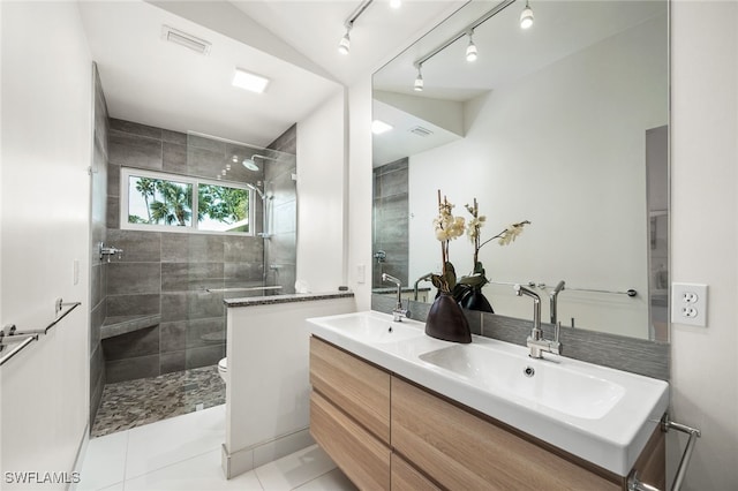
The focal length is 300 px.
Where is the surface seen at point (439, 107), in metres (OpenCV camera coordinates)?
(0.41, -0.81, 1.77)

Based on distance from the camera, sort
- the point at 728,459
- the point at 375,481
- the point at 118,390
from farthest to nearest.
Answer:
the point at 118,390 > the point at 375,481 > the point at 728,459

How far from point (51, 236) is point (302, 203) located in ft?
5.86

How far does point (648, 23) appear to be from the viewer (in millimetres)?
1019

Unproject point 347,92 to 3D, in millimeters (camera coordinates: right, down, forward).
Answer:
(-168, -1200, 2373)

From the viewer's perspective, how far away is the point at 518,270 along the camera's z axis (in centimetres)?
138

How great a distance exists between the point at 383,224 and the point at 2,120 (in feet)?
5.43

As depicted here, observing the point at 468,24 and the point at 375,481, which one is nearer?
the point at 375,481

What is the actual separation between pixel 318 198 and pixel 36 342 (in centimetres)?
188

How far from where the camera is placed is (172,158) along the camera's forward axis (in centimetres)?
318

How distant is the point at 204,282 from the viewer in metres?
2.78

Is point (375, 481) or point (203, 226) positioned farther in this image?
point (203, 226)

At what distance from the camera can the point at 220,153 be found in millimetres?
2754

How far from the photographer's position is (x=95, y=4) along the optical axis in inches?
61.5

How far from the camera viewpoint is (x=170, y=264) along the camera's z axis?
3113mm

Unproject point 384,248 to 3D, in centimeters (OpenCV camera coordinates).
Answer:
(11, 2, 204)

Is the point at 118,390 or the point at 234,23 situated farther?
the point at 118,390

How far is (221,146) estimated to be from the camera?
2.76 meters

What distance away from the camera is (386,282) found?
2008 mm

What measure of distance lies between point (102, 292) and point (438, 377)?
115 inches

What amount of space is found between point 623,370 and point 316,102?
2604 millimetres

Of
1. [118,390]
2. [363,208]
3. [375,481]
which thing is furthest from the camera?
[118,390]

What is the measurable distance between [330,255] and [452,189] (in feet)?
3.80
